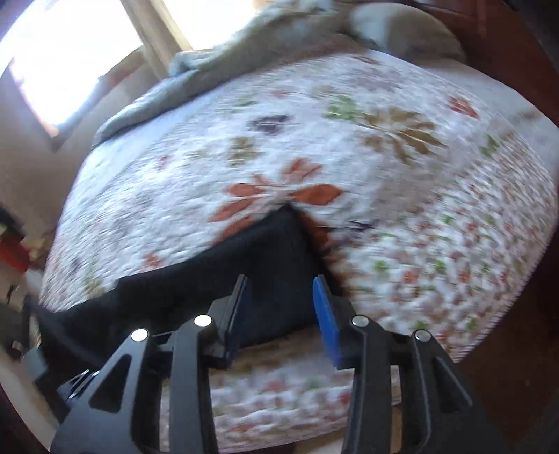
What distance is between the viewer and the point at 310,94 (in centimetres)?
39.4

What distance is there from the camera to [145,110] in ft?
2.651

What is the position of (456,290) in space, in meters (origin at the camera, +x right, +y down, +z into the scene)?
(0.162, 0.057, 0.143)

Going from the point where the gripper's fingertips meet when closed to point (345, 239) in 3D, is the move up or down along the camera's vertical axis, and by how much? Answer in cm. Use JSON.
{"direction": "up", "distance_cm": 2.6}

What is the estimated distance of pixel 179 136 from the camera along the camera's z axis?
0.526 m

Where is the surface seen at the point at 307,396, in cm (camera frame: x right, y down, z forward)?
(2.3, 14.5, 14.3)

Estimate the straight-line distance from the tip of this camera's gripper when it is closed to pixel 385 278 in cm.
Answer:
10.5

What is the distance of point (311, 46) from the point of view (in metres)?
0.506

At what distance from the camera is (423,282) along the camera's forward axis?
0.162m

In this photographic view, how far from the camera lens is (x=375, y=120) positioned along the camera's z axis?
0.286 m

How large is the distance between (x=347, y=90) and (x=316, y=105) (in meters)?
0.089

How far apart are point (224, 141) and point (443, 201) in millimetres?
388

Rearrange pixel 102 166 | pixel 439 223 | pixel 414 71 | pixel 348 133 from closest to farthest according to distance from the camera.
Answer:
pixel 439 223
pixel 348 133
pixel 414 71
pixel 102 166

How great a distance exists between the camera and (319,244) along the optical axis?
0.209 meters

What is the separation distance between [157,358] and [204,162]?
36.4 centimetres

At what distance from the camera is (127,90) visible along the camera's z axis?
1.224 m

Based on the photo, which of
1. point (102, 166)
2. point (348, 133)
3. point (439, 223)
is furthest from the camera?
point (102, 166)

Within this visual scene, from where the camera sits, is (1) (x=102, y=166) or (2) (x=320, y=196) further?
(1) (x=102, y=166)

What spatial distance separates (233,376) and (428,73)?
2.359 feet

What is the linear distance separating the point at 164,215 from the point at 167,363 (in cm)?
31.0

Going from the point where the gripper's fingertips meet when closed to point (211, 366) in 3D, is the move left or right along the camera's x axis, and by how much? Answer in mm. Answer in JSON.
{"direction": "left", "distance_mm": 26}

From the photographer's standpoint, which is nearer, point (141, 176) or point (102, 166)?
point (141, 176)

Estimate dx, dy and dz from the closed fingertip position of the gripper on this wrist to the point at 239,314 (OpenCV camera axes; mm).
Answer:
(-20, 1, -42)

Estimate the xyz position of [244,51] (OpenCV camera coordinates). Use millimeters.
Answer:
(-133, -642, 568)

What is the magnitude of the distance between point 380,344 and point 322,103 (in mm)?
409

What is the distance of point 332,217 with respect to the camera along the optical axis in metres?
0.223
